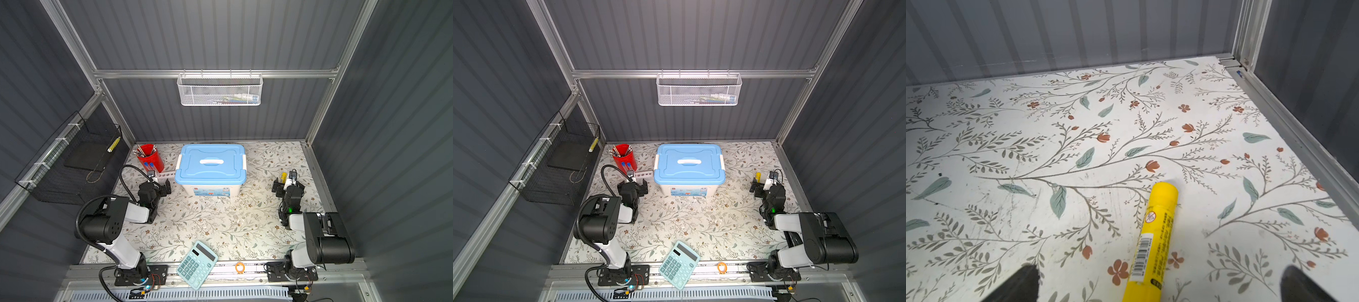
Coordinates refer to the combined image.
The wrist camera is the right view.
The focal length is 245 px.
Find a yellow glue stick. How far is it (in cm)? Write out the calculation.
Pixel: (1153, 247)
Endpoints: (1137, 249), (1167, 256)
Size in pixels = sqrt((1167 - 1137)^2 + (256 - 249)^2) = 31 px
Real size: about 2.3 cm
Depth = focal length * real size / size in pixels = 245 * 2.3 / 31 = 18.2 cm
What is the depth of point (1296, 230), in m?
0.214
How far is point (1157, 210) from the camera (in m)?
0.200
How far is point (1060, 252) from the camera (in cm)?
20.0
